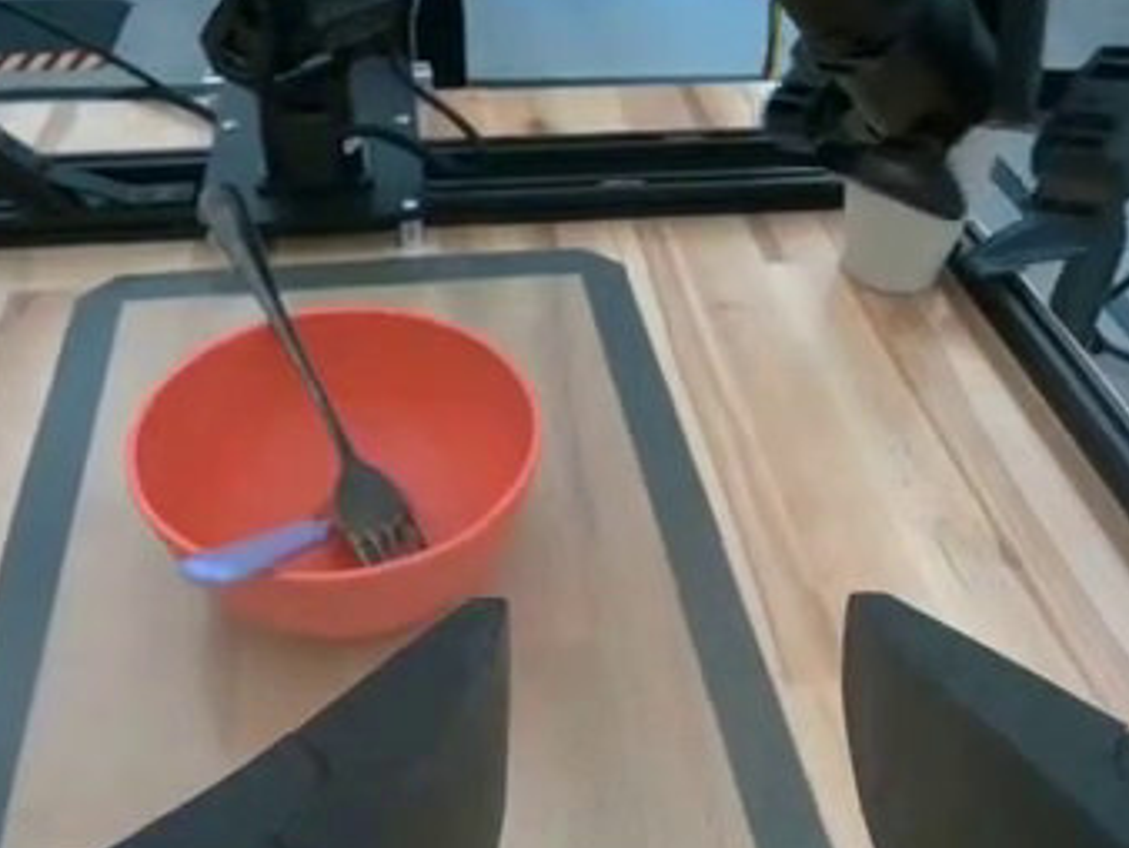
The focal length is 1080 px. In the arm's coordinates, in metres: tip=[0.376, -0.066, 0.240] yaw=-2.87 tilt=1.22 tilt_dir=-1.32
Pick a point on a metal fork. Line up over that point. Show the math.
Metal fork: at (375, 519)
Where the gripper would land: below the picture
Offset right in the picture ≈ -0.085 m
Offset up in the picture ≈ 0.232 m
Picture right, in the arm's axes = (cos(yaw), sin(yaw)) = (cos(-2.87), sin(-2.87)) = (-0.963, -0.268)
Picture up, in the arm's axes = (-sin(yaw), cos(yaw)) = (0.268, -0.963)
Move = offset right · picture right + offset up · picture up = -0.085 · (-0.963, -0.268) + 0.232 · (0.268, -0.963) = (0.144, -0.201) m
New position = tip + move = (0.376, -0.066) + (0.144, -0.201) = (0.520, -0.267) m
Distance to move = √(0.144² + (-0.201)²) = 0.247 m
Lined up before moving (within 0.02 m)? 0.247 ≥ 0.02, so no
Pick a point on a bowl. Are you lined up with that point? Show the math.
Bowl: at (435, 398)
Where the gripper would land: below the picture
Offset right in the picture ≈ -0.067 m
Offset up in the picture ≈ 0.295 m
Picture right, in the arm's axes = (cos(yaw), sin(yaw)) = (cos(-2.87), sin(-2.87)) = (-0.963, -0.268)
Picture up, in the arm's axes = (-sin(yaw), cos(yaw)) = (0.268, -0.963)
Move = offset right · picture right + offset up · picture up = -0.067 · (-0.963, -0.268) + 0.295 · (0.268, -0.963) = (0.144, -0.266) m
New position = tip + move = (0.376, -0.066) + (0.144, -0.266) = (0.520, -0.332) m
Distance to move = √(0.144² + (-0.266)²) = 0.302 m
Lined up (within 0.02 m)? 0.302 ≥ 0.02, so no
